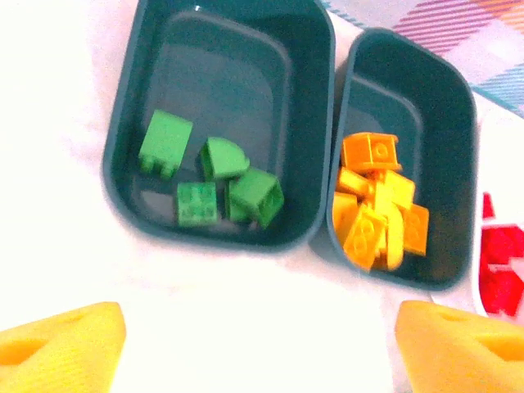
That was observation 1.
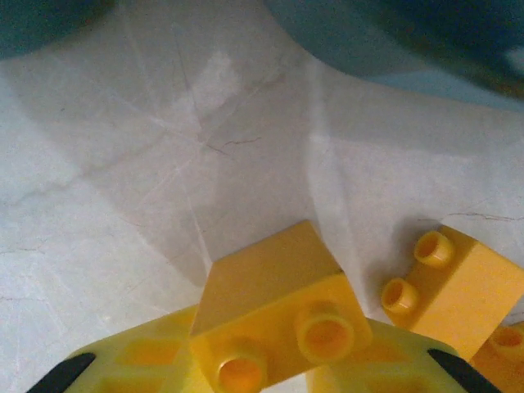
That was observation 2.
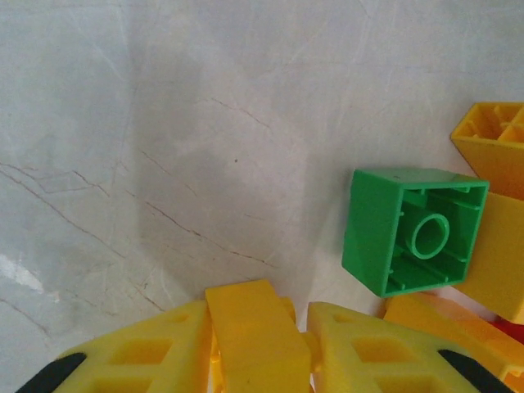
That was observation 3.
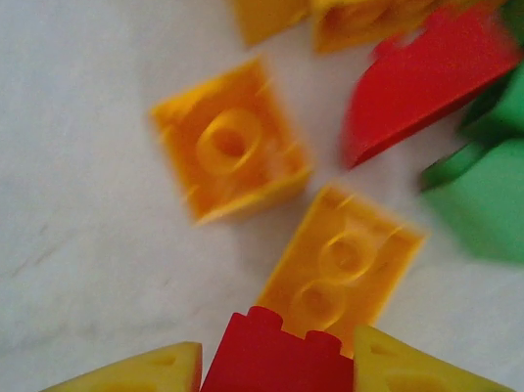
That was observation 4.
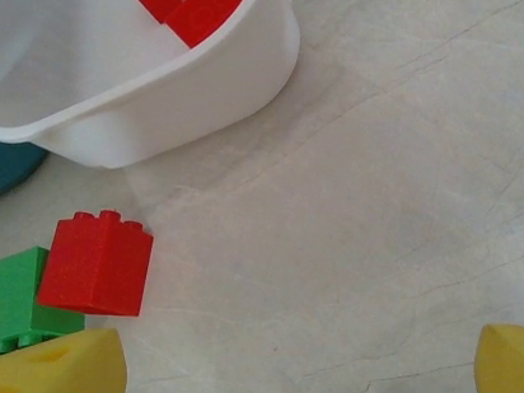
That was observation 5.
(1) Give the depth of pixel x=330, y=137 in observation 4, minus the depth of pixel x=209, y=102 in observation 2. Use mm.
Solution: 48mm
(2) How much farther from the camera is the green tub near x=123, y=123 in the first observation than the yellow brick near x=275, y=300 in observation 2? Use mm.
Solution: 164mm
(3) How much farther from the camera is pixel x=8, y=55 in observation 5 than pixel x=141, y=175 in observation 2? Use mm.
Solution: 175mm
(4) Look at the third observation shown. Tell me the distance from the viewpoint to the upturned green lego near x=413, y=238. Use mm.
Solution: 85mm
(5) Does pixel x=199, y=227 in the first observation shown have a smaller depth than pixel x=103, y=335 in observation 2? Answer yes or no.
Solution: no
